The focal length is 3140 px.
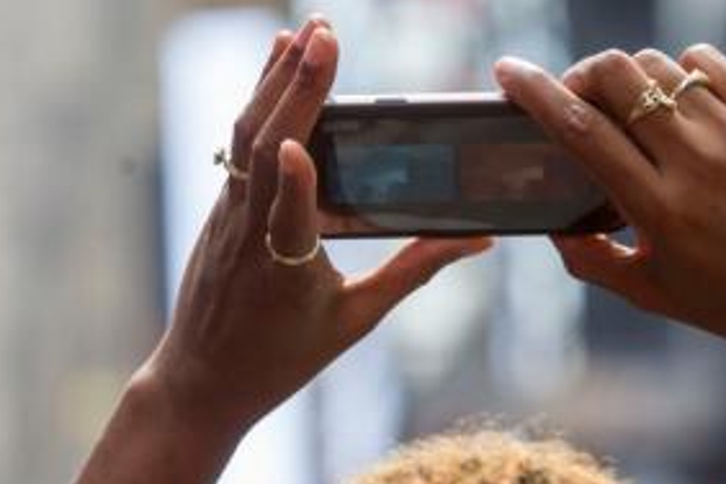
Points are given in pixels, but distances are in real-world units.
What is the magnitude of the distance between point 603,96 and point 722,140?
3.6 inches

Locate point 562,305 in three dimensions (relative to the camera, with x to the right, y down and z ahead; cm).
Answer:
(338, 107, 5314)

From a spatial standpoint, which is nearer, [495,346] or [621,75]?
[621,75]

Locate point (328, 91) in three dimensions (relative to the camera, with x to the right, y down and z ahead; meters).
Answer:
(-0.03, -0.11, 2.39)

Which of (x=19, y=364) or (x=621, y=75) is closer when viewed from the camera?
(x=621, y=75)

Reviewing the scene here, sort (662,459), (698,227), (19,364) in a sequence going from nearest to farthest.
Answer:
(698,227), (19,364), (662,459)

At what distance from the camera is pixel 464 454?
2.36 meters

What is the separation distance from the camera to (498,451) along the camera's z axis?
7.77 ft

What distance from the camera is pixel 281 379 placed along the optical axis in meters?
2.50

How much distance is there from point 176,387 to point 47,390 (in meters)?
11.0

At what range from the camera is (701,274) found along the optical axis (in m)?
2.26

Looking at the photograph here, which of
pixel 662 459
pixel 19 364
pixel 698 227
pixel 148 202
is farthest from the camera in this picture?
pixel 662 459

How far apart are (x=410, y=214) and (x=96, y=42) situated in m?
11.2

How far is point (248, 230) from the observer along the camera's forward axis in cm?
243

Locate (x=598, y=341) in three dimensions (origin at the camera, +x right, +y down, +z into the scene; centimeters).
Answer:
(391, 164, 5203)

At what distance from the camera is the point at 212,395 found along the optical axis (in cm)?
248

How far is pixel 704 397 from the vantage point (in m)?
49.0

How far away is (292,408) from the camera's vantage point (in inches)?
1013

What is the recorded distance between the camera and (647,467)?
4988 cm

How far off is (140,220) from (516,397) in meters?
38.4

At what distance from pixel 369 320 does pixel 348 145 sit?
0.54ft

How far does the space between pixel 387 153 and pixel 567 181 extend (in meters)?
0.14

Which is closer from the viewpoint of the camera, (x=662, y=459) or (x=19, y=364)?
(x=19, y=364)
